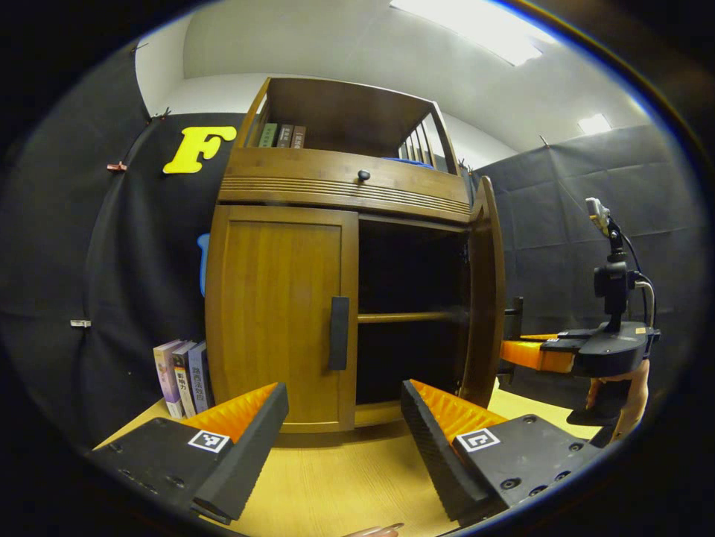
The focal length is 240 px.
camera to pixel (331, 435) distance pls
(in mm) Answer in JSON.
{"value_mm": 532}

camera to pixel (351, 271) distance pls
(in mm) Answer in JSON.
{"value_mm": 454}

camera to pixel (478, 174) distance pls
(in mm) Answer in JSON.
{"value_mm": 1365}

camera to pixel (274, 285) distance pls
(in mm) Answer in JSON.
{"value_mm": 415}

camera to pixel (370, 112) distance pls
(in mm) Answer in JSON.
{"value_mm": 740}

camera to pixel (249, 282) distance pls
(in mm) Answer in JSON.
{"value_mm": 401}

